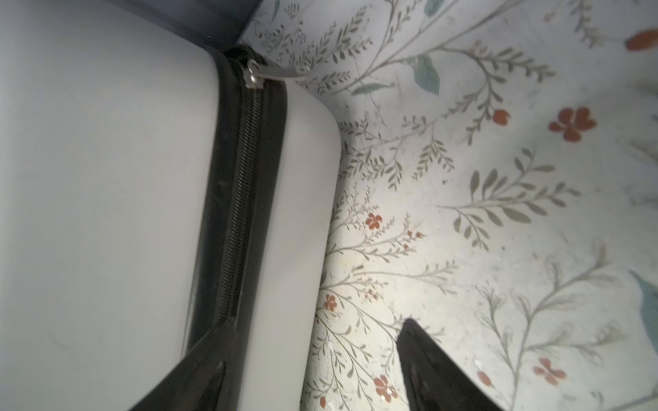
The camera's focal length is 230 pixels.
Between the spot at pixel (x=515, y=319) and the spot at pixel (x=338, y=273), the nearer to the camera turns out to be the spot at pixel (x=515, y=319).
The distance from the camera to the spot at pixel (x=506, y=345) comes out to 137 millimetres.
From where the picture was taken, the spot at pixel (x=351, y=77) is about 221 millimetres away.
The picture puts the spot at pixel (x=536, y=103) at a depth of 132 millimetres.
